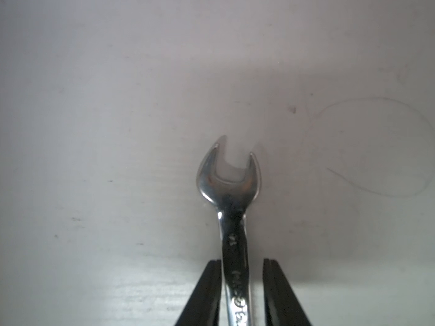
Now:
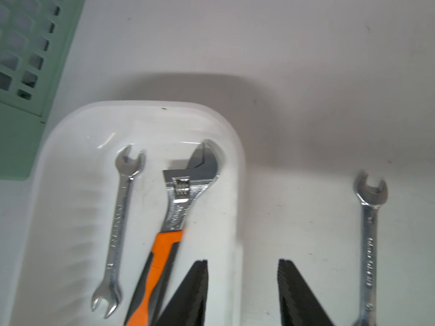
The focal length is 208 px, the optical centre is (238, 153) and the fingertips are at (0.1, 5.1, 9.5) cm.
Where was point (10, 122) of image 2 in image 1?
out of view
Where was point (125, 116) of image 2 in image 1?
out of view
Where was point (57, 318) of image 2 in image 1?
out of view
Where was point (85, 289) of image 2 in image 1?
out of view
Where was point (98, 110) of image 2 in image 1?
out of view
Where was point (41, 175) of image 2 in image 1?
out of view
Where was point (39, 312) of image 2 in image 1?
out of view
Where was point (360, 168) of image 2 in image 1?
[221, 132]
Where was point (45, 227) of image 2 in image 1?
out of view
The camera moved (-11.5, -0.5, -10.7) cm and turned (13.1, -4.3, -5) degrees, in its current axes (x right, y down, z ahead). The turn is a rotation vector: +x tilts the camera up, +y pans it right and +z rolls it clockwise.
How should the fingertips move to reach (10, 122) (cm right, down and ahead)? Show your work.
In image 1: out of view, so can't triangulate
Estimated depth ≈ 20.7 cm
Right of the camera ≈ -22.9 cm
Down from the camera ≈ -2.8 cm
From the fingertips = (right, down, depth) - fingertips = (-22.9, -2.8, 20.7) - (0.1, 5.1, 9.5) = (-23.0, -7.9, 11.2) cm
Would closing now pinch that exact spot? no
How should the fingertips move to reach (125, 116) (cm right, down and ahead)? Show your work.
In image 1: out of view, so can't triangulate
Estimated depth ≈ 19.2 cm
Right of the camera ≈ -10.5 cm
Down from the camera ≈ -3.2 cm
From the fingertips = (right, down, depth) - fingertips = (-10.5, -3.2, 19.2) - (0.1, 5.1, 9.5) = (-10.6, -8.3, 9.7) cm
Would closing now pinch that exact spot? no
